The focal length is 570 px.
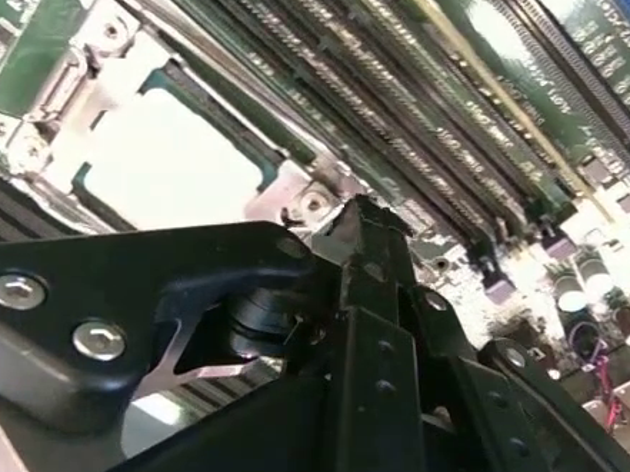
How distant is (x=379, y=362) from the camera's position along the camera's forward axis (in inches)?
3.38

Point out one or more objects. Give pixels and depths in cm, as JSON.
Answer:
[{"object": "cpu", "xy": [169, 158], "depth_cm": 16.0}]

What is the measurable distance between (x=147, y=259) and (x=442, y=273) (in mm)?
114

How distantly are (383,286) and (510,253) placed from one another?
54 mm

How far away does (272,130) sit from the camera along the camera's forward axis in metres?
0.16

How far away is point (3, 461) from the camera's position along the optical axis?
0.07 m

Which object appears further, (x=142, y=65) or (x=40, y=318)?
(x=142, y=65)

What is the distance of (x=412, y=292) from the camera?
0.406 ft

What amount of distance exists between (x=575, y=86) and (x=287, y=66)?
72 mm

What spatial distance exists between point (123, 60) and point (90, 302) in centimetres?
9.3

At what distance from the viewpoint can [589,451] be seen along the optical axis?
0.09 meters

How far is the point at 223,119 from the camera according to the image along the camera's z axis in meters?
0.15

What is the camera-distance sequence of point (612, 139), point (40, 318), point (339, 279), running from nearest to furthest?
point (40, 318) → point (339, 279) → point (612, 139)

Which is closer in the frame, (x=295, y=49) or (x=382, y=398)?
(x=382, y=398)

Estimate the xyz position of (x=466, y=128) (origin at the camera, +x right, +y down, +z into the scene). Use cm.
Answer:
(4.0, -2.9, 15.1)

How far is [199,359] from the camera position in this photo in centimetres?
10.1

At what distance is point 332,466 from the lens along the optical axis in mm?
65

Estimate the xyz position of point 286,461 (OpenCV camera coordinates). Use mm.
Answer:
(-4, 28, 69)
